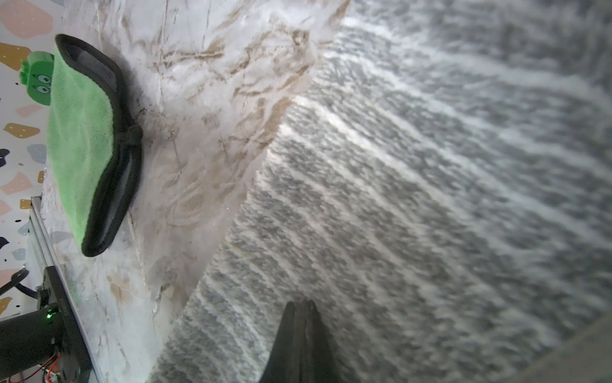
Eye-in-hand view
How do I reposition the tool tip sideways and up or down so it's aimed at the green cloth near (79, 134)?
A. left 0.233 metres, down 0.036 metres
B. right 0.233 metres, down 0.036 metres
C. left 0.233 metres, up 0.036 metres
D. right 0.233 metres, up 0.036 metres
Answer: C
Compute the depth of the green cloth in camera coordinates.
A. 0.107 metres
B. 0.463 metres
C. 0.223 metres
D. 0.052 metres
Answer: C
